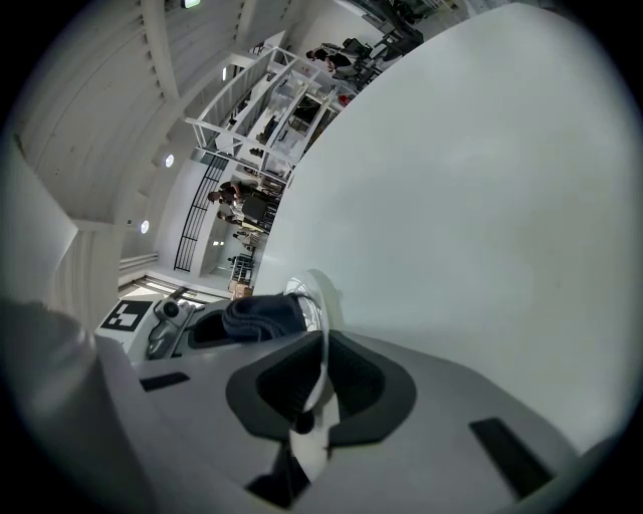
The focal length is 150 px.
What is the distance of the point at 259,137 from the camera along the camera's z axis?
4.875ft

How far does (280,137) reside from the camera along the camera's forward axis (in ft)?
5.046

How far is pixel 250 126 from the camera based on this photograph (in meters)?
1.782

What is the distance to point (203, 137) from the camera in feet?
4.520

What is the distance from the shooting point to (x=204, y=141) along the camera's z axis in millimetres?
1457

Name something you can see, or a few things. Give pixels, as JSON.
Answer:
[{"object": "clear plate", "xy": [318, 293]}]

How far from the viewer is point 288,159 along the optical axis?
164.9cm
